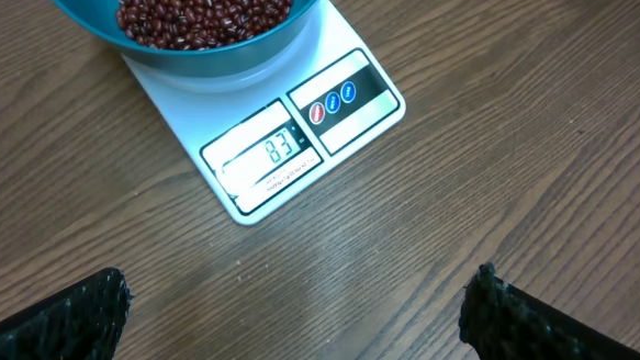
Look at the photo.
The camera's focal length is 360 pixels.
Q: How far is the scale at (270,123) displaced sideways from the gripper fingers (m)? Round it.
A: Left 0.02m.
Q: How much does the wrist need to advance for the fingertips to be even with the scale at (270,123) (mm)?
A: 166mm.
